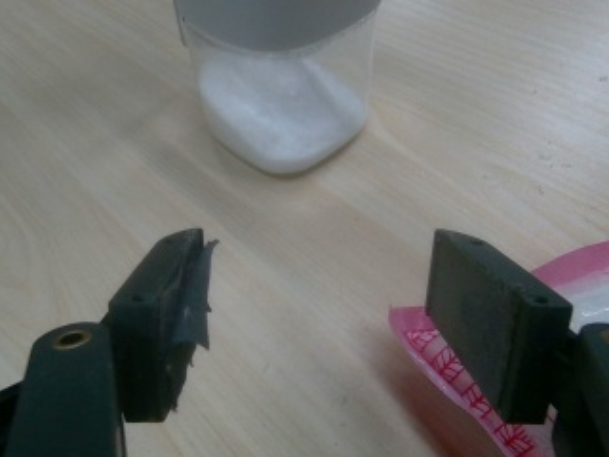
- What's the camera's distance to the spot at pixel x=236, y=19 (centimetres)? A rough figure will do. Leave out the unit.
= 14
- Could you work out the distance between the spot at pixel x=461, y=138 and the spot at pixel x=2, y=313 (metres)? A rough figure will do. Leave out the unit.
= 0.23
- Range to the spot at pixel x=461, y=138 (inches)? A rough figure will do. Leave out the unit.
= 9
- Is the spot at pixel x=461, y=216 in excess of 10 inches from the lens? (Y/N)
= N
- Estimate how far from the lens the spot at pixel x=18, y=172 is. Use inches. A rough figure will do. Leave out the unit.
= 8
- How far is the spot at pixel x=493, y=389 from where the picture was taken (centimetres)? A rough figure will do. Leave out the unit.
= 8
